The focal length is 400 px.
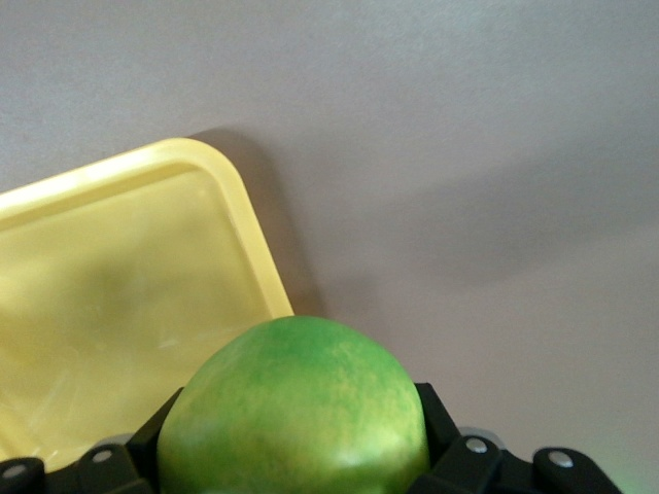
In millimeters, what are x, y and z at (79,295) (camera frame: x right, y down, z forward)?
(-188, 35, 295)

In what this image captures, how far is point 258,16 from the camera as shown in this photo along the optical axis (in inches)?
9.16

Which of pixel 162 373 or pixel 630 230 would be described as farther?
pixel 162 373

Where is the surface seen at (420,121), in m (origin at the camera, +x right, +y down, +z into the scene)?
(0.057, -0.081, 0.255)

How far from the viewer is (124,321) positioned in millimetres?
304

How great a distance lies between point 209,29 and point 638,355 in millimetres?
400

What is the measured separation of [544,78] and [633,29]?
2.14 inches

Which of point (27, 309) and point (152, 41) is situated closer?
point (152, 41)

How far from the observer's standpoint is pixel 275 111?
0.829 ft

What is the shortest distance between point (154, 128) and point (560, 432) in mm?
413

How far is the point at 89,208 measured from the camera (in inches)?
10.63

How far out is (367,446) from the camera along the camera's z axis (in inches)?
3.91

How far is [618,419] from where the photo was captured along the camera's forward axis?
348mm

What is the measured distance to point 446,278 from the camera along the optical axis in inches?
11.66

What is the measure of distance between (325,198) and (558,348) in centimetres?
22.5

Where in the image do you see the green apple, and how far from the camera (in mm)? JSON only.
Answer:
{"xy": [292, 408], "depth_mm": 102}

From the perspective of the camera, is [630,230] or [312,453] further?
[630,230]

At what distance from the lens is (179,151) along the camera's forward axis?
0.230m
